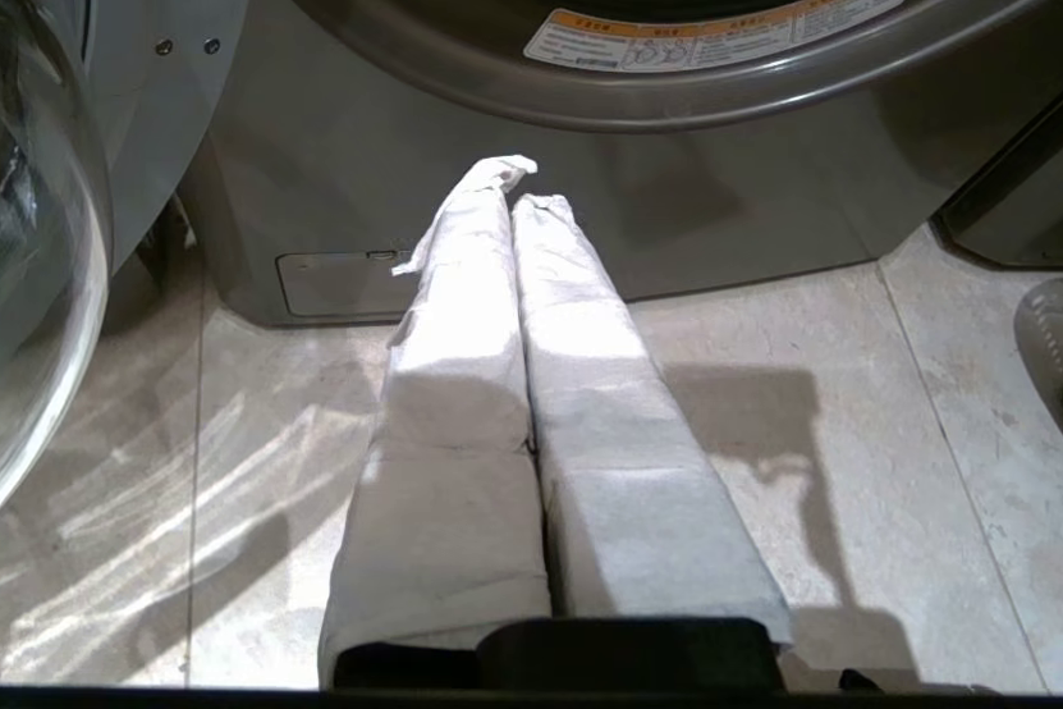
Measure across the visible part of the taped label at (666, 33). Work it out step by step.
True span ≈ 24.1 cm
Edge pixels: (524, 53), (902, 2)
Span in pixels = √((902 − 524)² + (53 − 2)²) = 381 px
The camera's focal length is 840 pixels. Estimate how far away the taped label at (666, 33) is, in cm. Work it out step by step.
Distance = focal length × true span / span in pixels = 840 × 24.1 / 381 = 53.1 cm
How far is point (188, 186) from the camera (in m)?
0.572
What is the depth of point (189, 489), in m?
0.688
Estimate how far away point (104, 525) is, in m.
0.670
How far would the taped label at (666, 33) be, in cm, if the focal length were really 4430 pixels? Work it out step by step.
Distance = focal length × true span / span in pixels = 4430 × 24.1 / 381 = 280.2 cm
